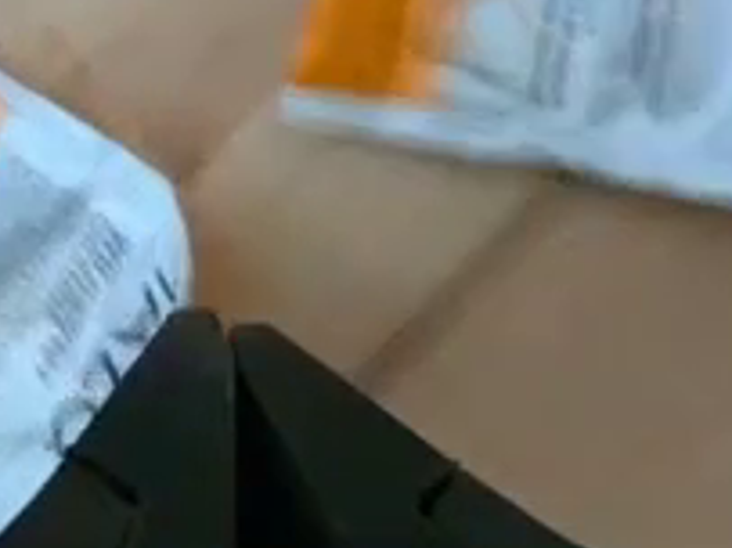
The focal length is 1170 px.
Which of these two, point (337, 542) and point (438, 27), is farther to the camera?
point (438, 27)

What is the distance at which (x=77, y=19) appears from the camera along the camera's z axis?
0.625 ft

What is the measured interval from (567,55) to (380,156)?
3.0cm

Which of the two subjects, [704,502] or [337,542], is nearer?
[337,542]

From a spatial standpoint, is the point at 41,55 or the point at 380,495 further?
the point at 41,55

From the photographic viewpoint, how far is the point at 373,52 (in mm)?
167

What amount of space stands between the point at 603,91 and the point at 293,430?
0.089 metres

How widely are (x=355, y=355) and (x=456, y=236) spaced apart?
2.2 centimetres

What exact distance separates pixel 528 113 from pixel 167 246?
5.4cm

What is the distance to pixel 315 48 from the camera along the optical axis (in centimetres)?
16.9

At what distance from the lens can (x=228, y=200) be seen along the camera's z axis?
179mm

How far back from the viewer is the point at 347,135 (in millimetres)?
174

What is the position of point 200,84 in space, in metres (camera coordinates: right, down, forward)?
(-0.026, -0.030, 0.182)

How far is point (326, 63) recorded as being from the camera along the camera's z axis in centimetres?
16.9

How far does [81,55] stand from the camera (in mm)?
189

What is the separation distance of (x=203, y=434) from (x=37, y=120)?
0.381 feet

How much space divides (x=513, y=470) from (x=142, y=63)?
0.084m

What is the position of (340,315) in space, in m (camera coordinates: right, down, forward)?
(-0.004, 0.006, 0.173)

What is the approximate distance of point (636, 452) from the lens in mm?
160

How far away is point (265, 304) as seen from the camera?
0.176 m

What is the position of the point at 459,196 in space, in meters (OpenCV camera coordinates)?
(0.012, -0.011, 0.169)
